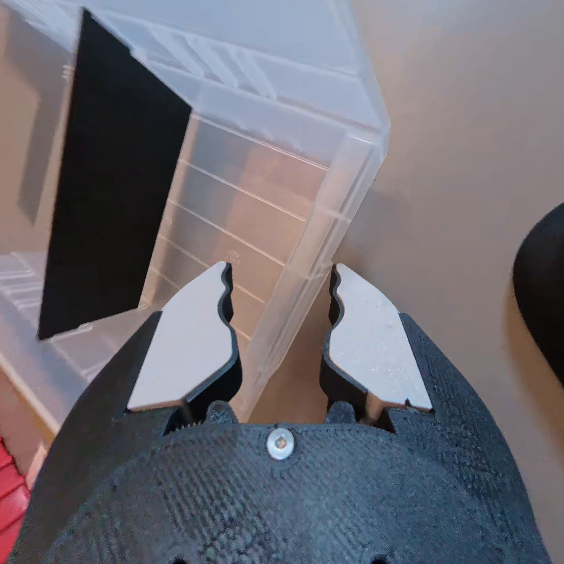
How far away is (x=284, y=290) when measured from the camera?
12.7 centimetres

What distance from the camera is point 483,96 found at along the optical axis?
4.65 inches

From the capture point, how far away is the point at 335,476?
0.045 m

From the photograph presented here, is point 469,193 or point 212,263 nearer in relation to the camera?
point 469,193

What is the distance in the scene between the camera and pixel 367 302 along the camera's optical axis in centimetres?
9.7

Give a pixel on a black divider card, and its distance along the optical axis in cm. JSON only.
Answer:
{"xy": [112, 183], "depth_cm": 15.8}

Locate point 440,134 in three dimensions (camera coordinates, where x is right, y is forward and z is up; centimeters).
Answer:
(8.5, 12.7, 7.9)

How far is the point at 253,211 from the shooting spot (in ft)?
0.580

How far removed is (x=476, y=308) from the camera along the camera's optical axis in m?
0.131

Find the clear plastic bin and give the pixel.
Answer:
[274, 137]

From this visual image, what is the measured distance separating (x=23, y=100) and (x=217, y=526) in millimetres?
463

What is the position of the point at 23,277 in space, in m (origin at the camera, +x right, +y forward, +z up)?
(-0.232, 0.212, 0.004)

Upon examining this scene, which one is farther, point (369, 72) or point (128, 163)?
point (128, 163)

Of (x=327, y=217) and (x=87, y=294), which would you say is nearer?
(x=327, y=217)

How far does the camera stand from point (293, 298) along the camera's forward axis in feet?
0.410

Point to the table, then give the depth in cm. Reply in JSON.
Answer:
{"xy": [457, 122], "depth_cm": 12.4}

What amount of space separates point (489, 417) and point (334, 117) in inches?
5.07

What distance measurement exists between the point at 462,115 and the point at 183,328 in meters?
0.169

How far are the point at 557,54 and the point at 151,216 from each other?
252 mm

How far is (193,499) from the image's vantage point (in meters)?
0.042
